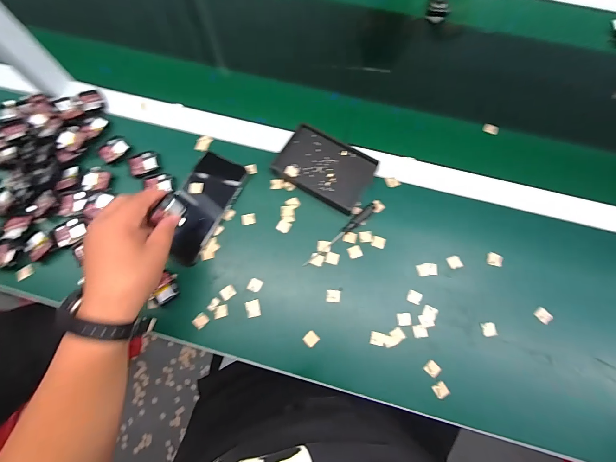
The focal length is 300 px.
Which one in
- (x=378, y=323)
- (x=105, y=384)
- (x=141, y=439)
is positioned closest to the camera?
(x=105, y=384)

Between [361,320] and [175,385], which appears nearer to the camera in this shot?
[361,320]

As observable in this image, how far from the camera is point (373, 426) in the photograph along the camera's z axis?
36.2 cm

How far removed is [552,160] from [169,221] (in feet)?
1.919

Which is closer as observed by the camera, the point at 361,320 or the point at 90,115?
the point at 361,320

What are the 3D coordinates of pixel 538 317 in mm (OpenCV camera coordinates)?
(302, 113, 390)

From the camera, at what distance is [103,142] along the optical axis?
46.2cm

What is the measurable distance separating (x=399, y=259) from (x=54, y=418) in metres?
0.411

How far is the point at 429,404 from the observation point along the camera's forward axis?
36.1 cm

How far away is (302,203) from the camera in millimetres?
440

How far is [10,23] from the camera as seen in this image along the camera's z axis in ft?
1.323

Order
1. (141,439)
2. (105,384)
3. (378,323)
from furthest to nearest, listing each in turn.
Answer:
(141,439), (378,323), (105,384)

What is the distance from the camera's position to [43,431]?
0.890 feet

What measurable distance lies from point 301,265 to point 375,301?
0.111 metres

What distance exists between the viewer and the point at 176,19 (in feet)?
2.640

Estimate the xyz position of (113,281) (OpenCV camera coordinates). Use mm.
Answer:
(-188, 49, 288)

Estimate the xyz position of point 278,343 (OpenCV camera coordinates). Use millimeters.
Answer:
(-39, 147, 388)

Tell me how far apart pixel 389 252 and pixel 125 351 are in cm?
34.6

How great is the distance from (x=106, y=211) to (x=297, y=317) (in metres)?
0.253

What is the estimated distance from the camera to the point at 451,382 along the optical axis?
14.59 inches

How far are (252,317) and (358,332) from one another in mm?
141

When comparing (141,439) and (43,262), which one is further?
(141,439)

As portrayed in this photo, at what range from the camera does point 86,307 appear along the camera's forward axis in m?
0.295
